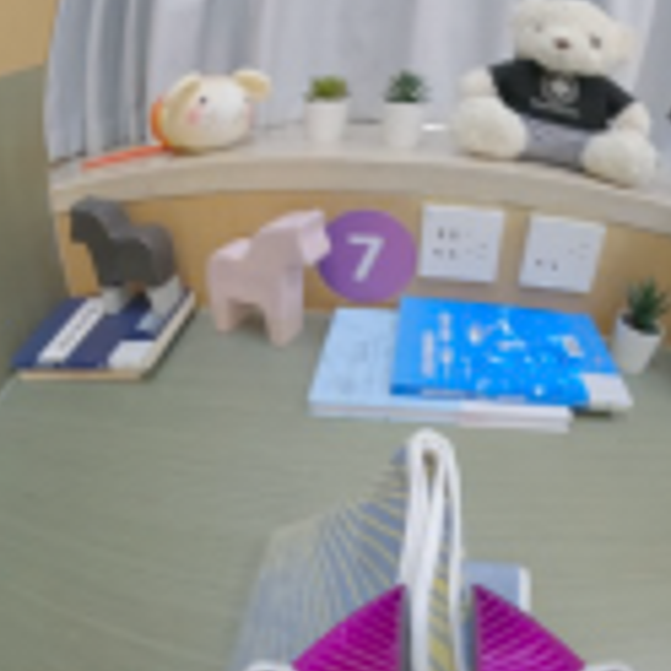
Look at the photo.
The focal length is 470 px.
Q: please estimate depth for pixel (x=381, y=137)
A rough figure will do. Reply in plain English.
A: From where the picture was taken, pixel (x=381, y=137) is about 0.64 m away.
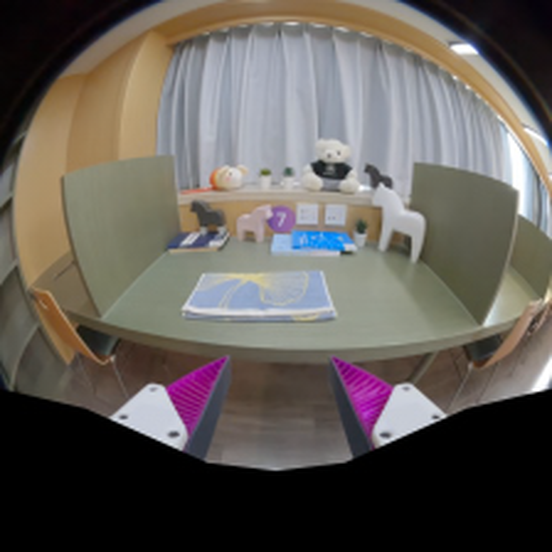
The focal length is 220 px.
Q: please estimate depth for pixel (x=237, y=410)
A rough figure will do. Reply in plain English.
A: From where the picture was taken, pixel (x=237, y=410) is about 0.95 m away.
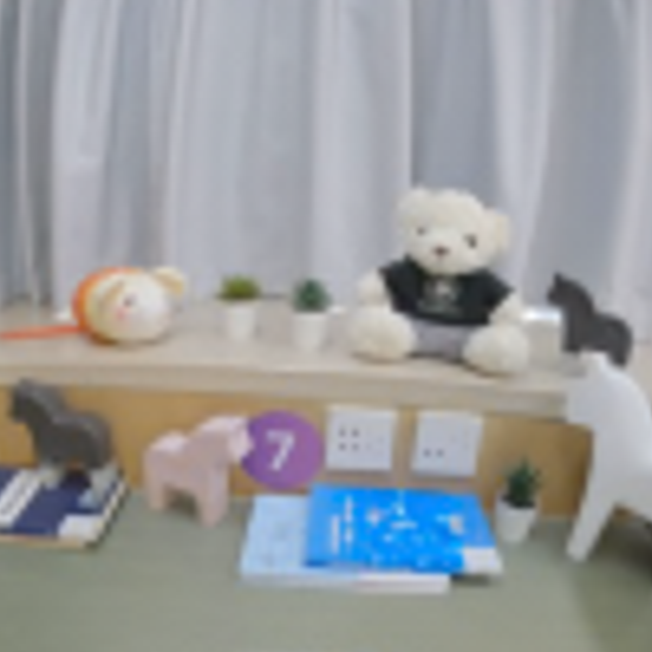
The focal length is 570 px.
Q: please estimate depth for pixel (x=290, y=505)
A rough figure will do. Reply in plain English.
A: From where the picture was taken, pixel (x=290, y=505) is about 0.74 m away.
